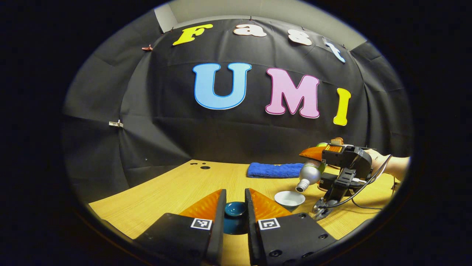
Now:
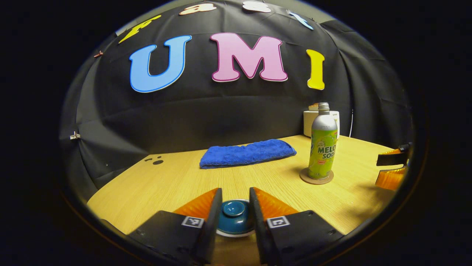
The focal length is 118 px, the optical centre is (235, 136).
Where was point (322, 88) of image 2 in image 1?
[344, 124]
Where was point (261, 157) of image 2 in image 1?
[292, 174]
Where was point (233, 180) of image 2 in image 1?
[274, 188]
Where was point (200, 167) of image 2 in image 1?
[247, 175]
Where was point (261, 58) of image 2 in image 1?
[302, 97]
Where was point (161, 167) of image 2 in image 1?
[211, 172]
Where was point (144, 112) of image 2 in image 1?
[202, 124]
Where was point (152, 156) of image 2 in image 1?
[197, 161]
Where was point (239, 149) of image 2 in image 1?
[275, 167]
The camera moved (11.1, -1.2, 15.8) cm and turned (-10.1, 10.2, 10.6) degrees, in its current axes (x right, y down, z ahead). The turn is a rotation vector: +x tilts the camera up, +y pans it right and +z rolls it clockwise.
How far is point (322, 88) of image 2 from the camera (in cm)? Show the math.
In image 1: (344, 124)
Lens distortion: too large to triangulate
Depth by eye ≈ 54.8 cm
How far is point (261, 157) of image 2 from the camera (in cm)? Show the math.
In image 1: (292, 174)
Lens distortion: too large to triangulate
Depth by eye ≈ 38.8 cm
